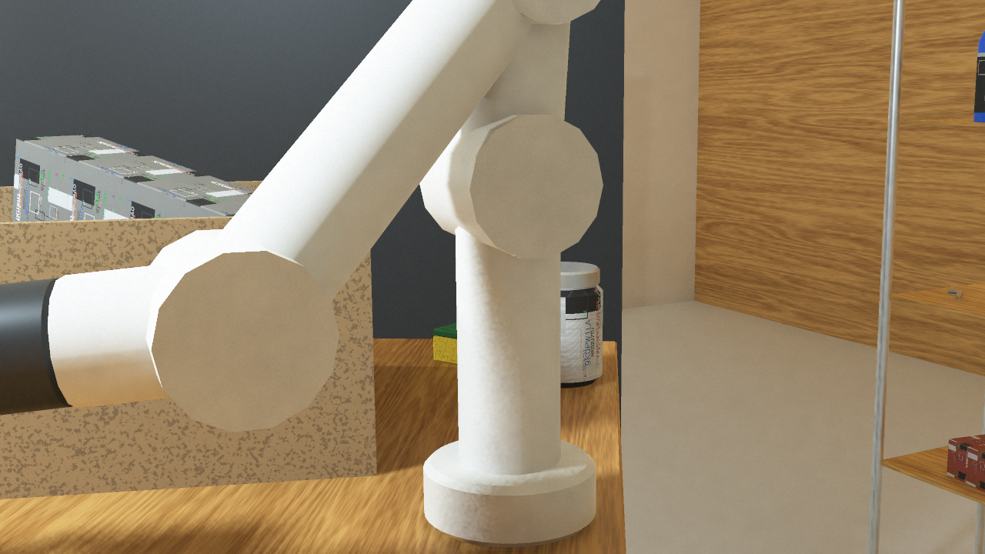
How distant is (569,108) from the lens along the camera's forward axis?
136.8 centimetres

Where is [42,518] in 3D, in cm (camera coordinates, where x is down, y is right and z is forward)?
(14.2, -26.4, 65.0)

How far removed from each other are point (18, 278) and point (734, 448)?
2626 mm

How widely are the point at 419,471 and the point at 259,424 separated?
277mm

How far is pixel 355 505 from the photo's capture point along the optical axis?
0.665 metres

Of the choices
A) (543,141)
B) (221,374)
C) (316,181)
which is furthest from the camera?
(543,141)

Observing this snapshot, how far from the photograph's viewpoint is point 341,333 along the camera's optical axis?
698mm

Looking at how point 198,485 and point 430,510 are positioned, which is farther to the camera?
point 198,485

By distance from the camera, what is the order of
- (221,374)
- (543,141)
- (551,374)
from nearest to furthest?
(221,374)
(543,141)
(551,374)

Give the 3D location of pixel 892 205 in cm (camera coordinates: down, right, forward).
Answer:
(-12.4, 69.5, 192.4)

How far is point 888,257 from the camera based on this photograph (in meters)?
1.939

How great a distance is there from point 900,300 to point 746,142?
9.763 ft

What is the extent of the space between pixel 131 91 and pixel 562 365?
0.790 meters

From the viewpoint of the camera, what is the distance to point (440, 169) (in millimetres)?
606

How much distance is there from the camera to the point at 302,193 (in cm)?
48.9

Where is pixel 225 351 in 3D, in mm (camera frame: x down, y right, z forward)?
(30, -108, 449)

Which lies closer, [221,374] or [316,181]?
[221,374]

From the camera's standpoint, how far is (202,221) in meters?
0.673

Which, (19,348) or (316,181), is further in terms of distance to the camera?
(316,181)

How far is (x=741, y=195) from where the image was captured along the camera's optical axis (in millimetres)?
4874

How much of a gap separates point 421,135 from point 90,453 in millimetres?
323

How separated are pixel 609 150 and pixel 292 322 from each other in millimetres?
958

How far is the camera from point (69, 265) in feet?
2.183
